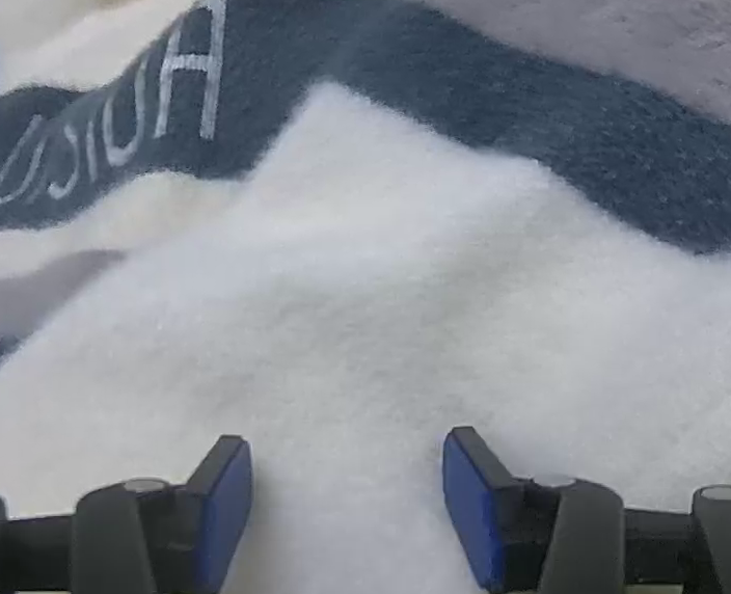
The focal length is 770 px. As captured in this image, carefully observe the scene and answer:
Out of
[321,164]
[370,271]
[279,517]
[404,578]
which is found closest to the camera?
[404,578]

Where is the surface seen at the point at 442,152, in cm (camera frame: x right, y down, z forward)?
(1.9, -3.5, 18.6)

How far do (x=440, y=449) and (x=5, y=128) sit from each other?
0.270 meters

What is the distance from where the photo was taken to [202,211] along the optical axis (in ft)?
0.727

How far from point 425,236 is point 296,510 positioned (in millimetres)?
66

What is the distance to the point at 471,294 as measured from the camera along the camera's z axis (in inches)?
6.39

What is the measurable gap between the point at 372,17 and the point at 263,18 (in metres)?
0.052

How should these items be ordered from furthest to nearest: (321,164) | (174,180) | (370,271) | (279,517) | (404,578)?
(174,180) > (321,164) > (370,271) > (279,517) > (404,578)

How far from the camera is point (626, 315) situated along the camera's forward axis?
0.147m

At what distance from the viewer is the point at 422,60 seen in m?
0.201

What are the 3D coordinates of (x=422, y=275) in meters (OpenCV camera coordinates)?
(0.012, -0.005, 0.166)

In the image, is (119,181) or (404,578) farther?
(119,181)

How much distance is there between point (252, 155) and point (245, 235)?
4.0 cm

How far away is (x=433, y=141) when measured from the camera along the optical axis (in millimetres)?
188

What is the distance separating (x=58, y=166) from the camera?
0.276 meters

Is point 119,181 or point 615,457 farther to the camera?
point 119,181

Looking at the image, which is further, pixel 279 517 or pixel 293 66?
pixel 293 66

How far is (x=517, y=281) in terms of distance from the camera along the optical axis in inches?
6.34

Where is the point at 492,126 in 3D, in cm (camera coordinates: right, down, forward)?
(3.1, -4.1, 18.3)

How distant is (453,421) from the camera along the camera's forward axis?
0.150 m

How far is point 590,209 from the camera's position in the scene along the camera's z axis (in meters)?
0.164

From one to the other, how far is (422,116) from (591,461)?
0.325ft

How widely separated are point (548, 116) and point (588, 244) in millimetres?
37
